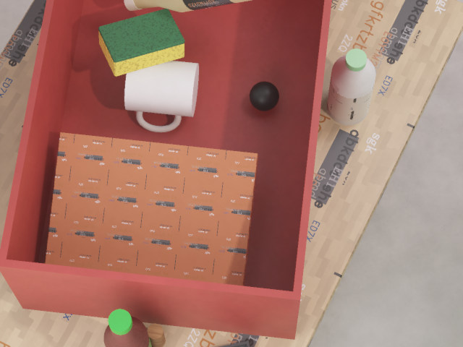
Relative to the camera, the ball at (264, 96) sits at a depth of 2.05m.
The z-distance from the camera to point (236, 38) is 2.14m.
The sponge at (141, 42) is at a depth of 1.99m.
